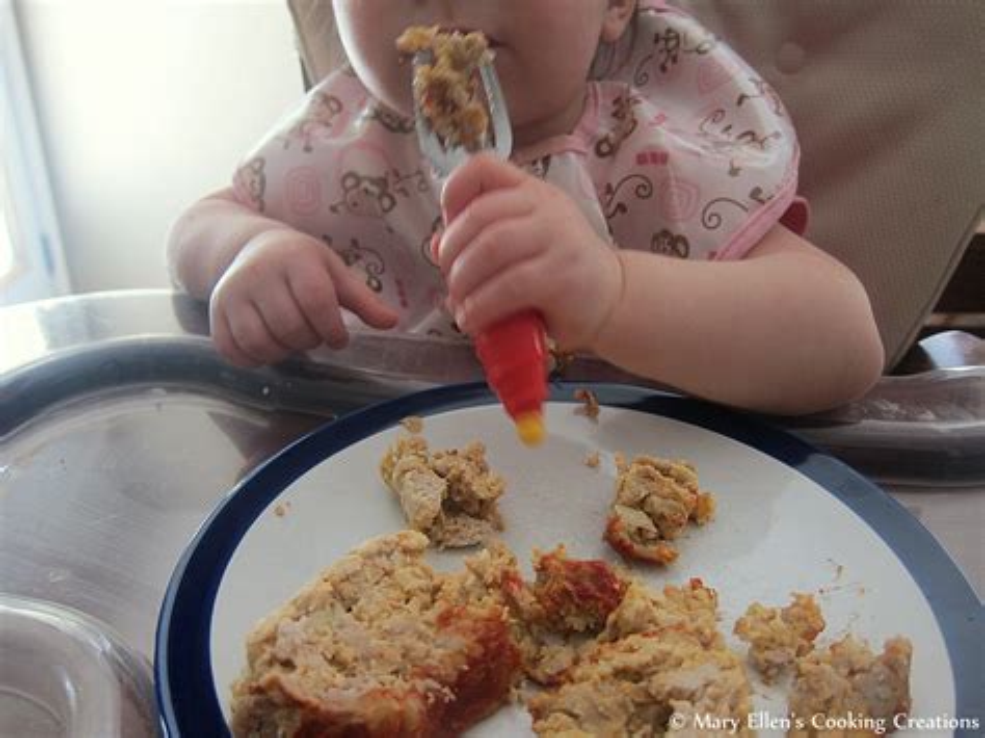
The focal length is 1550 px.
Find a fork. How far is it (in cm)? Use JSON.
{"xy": [460, 152], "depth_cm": 41.0}
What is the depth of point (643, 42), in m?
0.537
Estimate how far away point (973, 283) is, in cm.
57.6
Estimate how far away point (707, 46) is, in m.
0.523
